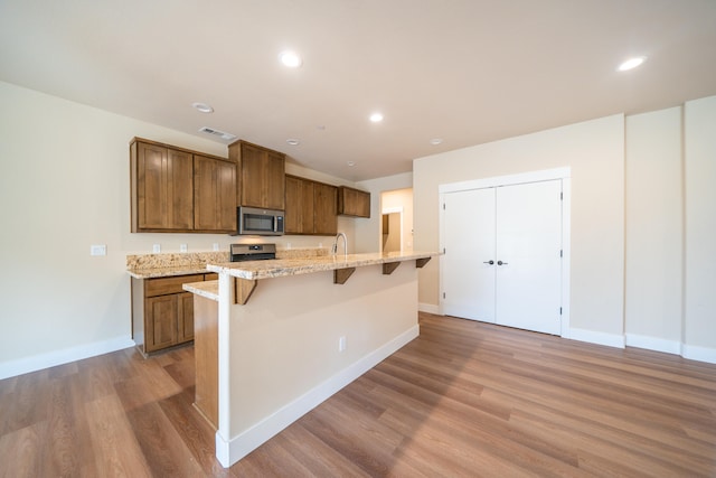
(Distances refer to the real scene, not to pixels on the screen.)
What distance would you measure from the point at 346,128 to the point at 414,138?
3.33ft

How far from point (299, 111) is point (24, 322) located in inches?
136

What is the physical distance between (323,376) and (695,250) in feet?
13.3

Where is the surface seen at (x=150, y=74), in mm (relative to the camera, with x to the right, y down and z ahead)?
(-1811, -1435, 2186)

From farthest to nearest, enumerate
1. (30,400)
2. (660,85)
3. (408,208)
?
1. (408,208)
2. (660,85)
3. (30,400)

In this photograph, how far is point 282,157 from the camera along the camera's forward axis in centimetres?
421

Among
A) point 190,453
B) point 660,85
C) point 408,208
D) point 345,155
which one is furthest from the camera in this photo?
point 408,208

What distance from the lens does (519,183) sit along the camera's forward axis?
3.59 m

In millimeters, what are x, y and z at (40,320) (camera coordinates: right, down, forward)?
(-3186, 820, 2516)

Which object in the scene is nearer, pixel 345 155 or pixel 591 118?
pixel 591 118

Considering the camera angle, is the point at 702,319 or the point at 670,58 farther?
the point at 702,319

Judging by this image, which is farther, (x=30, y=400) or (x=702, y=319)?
(x=702, y=319)

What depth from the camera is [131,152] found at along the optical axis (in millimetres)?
2994

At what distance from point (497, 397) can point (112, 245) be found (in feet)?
14.0

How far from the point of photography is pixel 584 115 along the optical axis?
298 cm

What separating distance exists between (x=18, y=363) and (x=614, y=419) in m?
5.10

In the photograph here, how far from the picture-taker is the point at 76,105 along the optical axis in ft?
8.91

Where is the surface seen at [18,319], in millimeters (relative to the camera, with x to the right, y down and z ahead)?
(-3271, 776, 2412)

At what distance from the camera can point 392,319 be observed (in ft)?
9.34

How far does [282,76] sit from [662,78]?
3457mm

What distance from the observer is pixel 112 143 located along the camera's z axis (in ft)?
9.58

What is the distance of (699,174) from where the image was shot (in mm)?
2641

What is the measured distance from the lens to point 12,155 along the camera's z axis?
2.39 m
